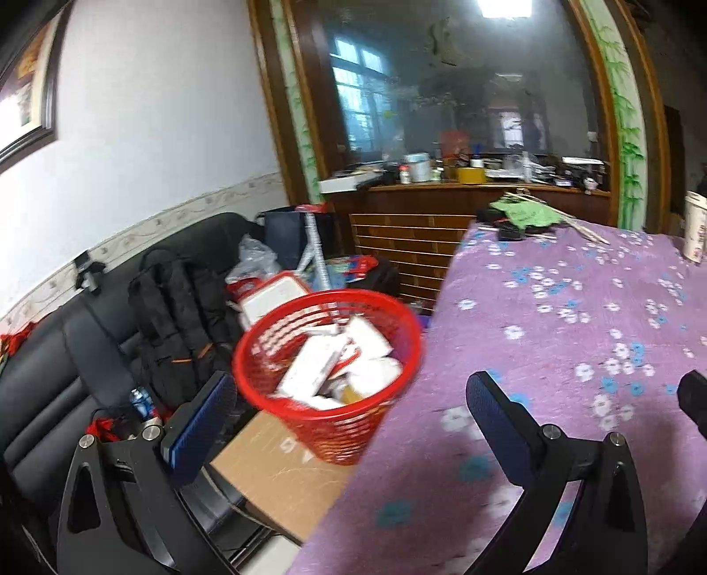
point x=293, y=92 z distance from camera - 44.9 inches
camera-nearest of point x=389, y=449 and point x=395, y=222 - Point x=389, y=449
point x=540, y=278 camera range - 14.8 inches
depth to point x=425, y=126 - 37.5 inches
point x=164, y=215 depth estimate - 39.8 inches
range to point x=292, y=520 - 10.0 inches
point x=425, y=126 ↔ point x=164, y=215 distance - 48.5 inches
